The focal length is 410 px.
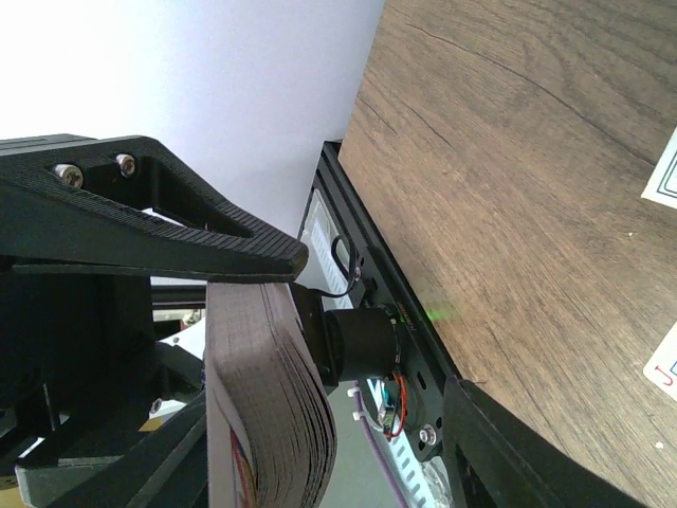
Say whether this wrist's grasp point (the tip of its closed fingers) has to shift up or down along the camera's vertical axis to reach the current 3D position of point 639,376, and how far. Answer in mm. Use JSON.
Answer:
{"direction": "down", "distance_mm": 22}

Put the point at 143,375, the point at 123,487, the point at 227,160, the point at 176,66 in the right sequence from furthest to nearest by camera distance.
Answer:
1. the point at 227,160
2. the point at 176,66
3. the point at 143,375
4. the point at 123,487

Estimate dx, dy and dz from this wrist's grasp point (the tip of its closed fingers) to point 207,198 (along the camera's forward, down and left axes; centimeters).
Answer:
(3.0, -5.1, 4.1)

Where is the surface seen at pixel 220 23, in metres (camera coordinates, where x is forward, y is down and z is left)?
(0.439, -0.247, 0.124)

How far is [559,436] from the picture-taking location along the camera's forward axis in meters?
0.226

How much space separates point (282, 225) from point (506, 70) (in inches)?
17.58

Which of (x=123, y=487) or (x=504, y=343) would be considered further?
(x=504, y=343)

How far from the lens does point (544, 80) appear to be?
0.239m

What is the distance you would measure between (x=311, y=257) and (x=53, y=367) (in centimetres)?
48.6

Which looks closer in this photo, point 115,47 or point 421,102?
point 421,102

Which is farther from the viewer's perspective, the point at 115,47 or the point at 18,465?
the point at 115,47

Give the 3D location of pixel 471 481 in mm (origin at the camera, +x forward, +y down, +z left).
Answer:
(80, 44, -26)

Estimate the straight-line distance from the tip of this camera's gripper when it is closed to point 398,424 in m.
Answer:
0.296

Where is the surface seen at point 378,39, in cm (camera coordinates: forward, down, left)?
(42.6, -22.3, -4.3)

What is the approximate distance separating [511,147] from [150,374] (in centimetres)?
23.8

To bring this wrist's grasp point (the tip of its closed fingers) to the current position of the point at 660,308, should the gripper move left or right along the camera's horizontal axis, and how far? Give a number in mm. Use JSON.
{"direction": "right", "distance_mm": 142}

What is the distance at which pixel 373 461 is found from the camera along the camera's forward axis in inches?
16.56

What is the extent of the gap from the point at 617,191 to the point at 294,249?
0.174 meters

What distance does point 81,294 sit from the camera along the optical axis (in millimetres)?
135

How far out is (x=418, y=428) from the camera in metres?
0.335

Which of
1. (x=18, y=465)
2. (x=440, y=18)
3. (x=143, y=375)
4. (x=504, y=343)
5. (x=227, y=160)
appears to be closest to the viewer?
(x=18, y=465)

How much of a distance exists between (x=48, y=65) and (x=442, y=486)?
21.26 inches

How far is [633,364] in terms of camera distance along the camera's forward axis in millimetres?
191

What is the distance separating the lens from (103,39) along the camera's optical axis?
0.419m

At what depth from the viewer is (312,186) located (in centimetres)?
61.6

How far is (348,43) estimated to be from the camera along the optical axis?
492 mm

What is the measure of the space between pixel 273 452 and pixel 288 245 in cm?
5.2
